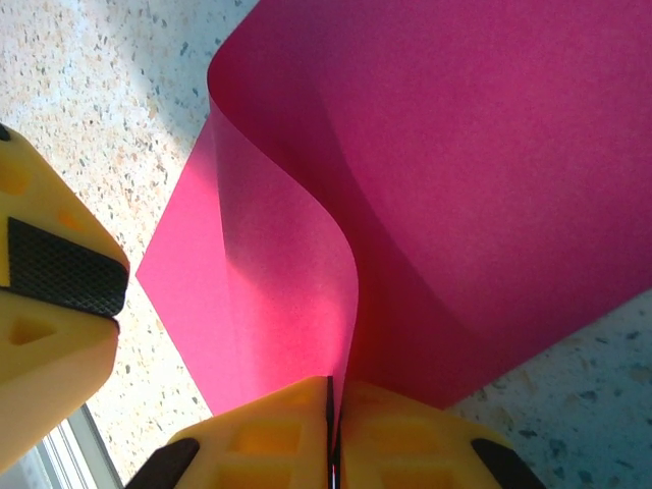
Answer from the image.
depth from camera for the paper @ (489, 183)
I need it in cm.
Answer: Approximately 6.9 cm.
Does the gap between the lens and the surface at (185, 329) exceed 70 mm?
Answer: Yes
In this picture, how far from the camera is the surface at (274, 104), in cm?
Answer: The depth is 9.4 cm.
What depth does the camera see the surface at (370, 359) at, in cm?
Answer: I'd estimate 9.0 cm.
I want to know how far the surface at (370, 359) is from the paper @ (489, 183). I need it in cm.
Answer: Roughly 4.6 cm.
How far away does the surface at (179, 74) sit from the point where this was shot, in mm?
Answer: Roughly 116 mm from the viewpoint.
